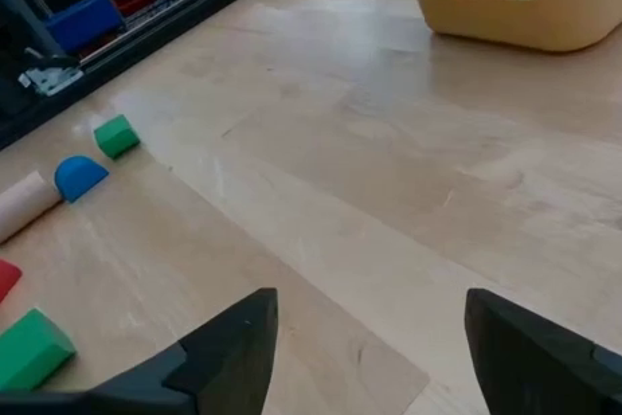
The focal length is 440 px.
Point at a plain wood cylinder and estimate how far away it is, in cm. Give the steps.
Location: (30, 195)
Opposite edges: (2, 193), (25, 224)
Span in the image = √((25 − 2)² + (224 − 193)²) = 39 px
Real span ≈ 2.9 cm
Distance from the camera = focal length × real span / span in the image = 440 × 2.9 / 39 = 32.7 cm
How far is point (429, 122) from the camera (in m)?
0.261
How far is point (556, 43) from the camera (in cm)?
25.6
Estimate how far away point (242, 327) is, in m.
0.082
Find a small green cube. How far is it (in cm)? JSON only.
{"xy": [30, 349], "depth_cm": 21.0}
